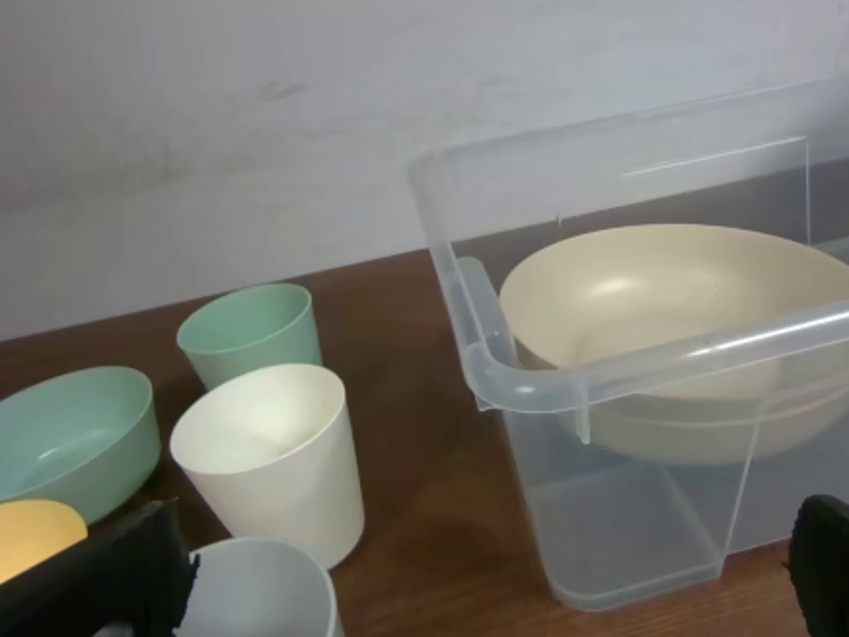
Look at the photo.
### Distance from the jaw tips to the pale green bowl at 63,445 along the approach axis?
26.2 centimeters.

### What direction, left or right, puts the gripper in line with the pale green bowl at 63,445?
Left.

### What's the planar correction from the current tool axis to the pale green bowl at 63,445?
Left: 28.7 centimeters, down: 19.1 centimeters.

